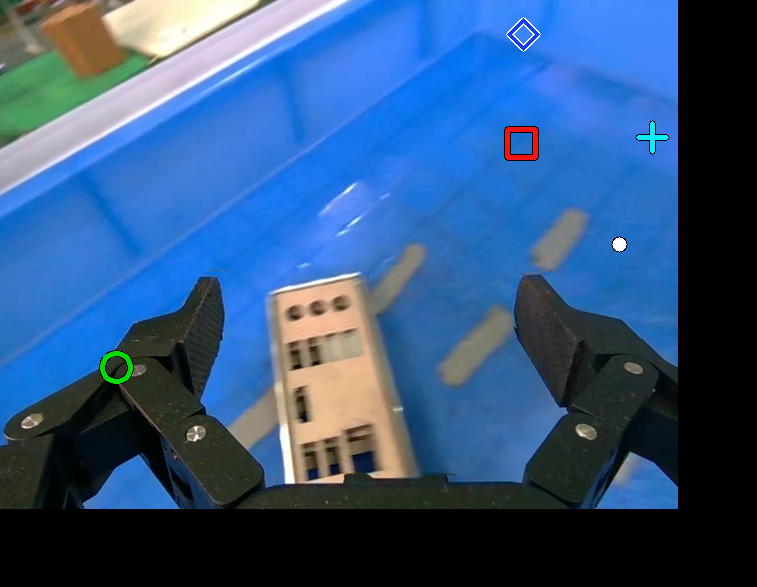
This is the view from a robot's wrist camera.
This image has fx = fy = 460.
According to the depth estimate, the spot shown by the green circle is 10.9 cm from the camera.
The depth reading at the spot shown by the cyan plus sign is 28.2 cm.
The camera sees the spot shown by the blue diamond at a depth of 34.5 cm.
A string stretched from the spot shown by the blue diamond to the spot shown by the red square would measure 11.0 cm.
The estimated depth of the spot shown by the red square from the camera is 29.2 cm.
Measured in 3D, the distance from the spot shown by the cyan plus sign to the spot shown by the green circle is 31.6 cm.
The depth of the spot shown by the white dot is 24.0 cm.
